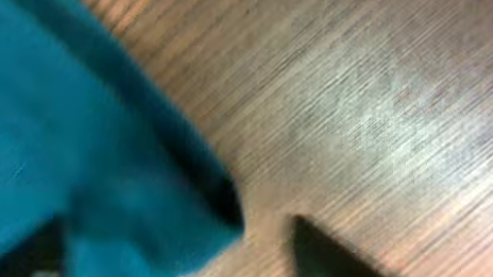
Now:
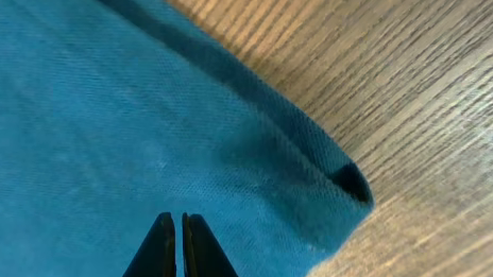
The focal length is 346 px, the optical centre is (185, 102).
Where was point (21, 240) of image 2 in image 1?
out of view
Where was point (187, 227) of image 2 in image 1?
on the gripper
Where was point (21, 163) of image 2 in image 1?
out of view
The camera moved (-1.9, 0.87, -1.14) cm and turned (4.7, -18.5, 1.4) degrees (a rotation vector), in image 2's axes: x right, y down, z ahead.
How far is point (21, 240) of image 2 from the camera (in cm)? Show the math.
Match in image 1: out of view, so can't triangulate
Depth by eye ≈ 14.1 cm
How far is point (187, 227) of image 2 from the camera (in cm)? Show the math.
Match in image 1: it moves with the camera, so can't triangulate
Depth by eye ≈ 8.2 cm
